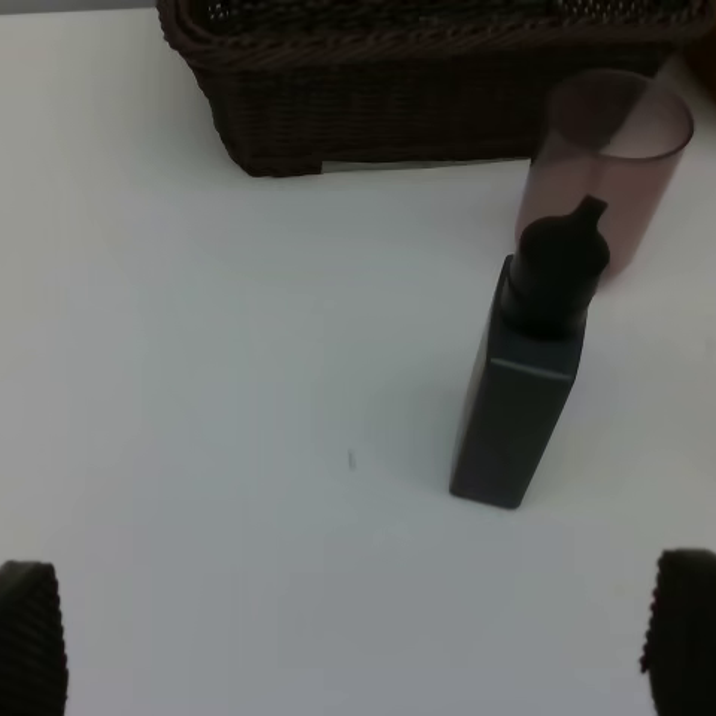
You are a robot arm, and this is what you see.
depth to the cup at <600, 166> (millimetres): 424
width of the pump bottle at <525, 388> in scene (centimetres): 3.5
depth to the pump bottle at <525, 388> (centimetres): 33.4
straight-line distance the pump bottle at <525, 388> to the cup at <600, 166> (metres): 0.146
